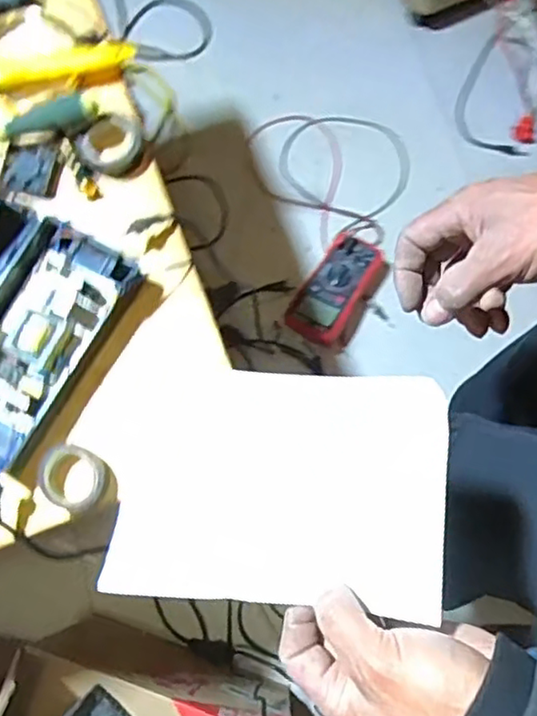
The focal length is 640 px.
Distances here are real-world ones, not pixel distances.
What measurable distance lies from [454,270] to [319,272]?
66.6 cm

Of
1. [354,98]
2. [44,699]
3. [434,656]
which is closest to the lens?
[434,656]

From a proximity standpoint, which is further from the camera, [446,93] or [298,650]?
[446,93]

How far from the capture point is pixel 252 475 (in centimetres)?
37.0

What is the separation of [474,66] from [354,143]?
257 millimetres

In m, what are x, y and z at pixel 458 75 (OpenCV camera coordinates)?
(0.340, -0.503, 1.170)

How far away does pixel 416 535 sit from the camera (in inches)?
13.67

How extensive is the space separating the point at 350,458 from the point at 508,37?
1.068m

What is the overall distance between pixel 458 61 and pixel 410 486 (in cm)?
104.3

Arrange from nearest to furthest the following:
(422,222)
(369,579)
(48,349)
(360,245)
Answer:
(369,579) → (422,222) → (48,349) → (360,245)

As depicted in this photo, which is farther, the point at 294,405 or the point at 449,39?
the point at 449,39

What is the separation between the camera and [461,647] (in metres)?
0.305

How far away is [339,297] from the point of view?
1.013 m

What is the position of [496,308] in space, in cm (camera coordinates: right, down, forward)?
(15.2, -3.2, 42.6)

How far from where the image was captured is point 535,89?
45.46 inches

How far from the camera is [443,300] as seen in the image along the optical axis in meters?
0.387

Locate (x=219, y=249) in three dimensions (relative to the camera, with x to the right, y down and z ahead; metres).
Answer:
(-0.084, -0.186, 1.118)

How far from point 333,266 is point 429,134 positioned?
0.324 metres

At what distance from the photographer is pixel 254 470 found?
0.371 metres

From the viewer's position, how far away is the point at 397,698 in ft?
0.964

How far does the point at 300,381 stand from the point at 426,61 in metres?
1.006

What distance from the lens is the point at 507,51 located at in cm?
115.4

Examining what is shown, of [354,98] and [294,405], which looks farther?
[354,98]
